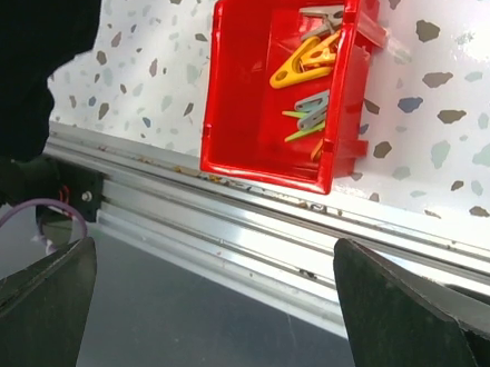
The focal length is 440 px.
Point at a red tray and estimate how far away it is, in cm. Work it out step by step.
Pixel: (260, 23)
Opposite edges: (210, 61), (367, 76)
Size in the image = √((367 - 210)² + (76 - 61)²) = 158 px
True size ≈ 12.8 cm
Depth = focal length · true size / size in the image = 440 · 12.8 / 158 = 35.6 cm
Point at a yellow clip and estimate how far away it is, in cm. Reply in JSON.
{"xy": [290, 73], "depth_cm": 38.9}
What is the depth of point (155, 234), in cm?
52.5
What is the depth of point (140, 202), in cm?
53.6
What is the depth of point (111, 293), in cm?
58.0
